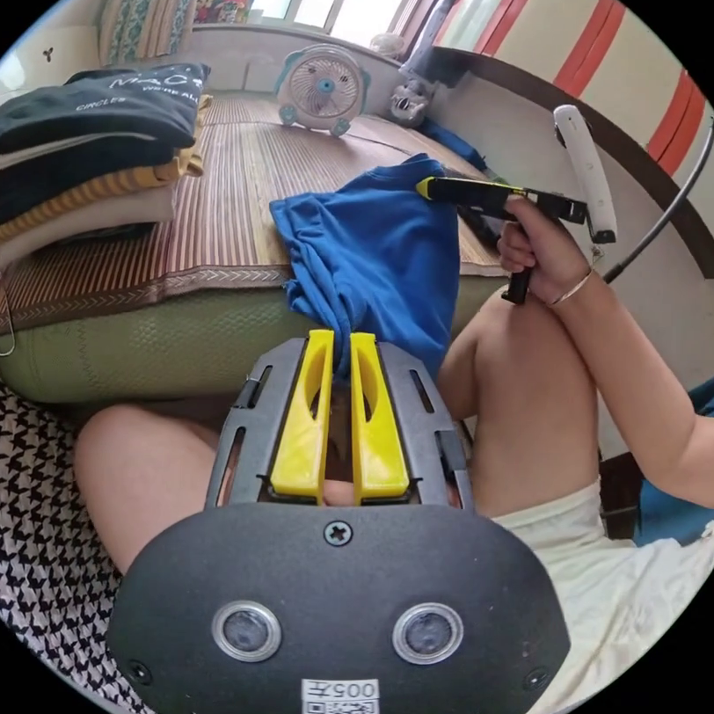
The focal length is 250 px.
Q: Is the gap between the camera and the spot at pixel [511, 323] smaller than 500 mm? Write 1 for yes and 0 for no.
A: 1
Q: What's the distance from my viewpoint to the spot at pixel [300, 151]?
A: 484 mm
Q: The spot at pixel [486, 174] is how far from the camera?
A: 1278 mm
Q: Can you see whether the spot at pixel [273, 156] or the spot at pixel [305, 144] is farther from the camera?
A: The spot at pixel [305, 144]
